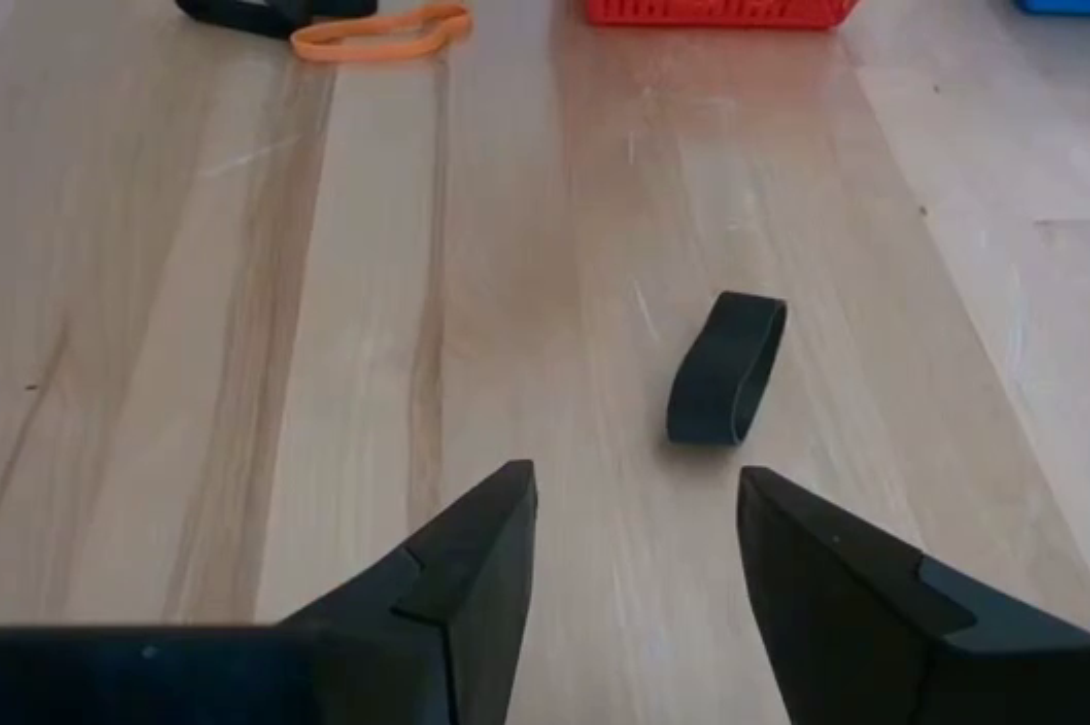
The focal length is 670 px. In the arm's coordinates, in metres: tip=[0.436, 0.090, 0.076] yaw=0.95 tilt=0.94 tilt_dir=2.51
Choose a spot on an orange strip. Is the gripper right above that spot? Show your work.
Orange strip: at (318, 40)
Going straight down, the gripper lands at: (615, 611)
Offset right in the image ≈ -0.125 m
Offset up in the image ≈ 0.234 m
Image right, in the arm's axes = (cos(yaw), sin(yaw)) = (cos(0.95), sin(0.95)) = (0.582, 0.813)
Image up, in the arm's axes = (-sin(yaw), cos(yaw)) = (-0.813, 0.582)
Move = offset right × image right + offset up × image up = -0.125 × (0.582, 0.813) + 0.234 × (-0.813, 0.582) = (-0.263, 0.035) m
Goal = tip + move = (0.436, 0.090) + (-0.263, 0.035) = (0.173, 0.125) m
Distance to move = √((-0.263)² + 0.035²) = 0.265 m
Lined up (within 0.02 m)? 0.265 ≥ 0.02, so no
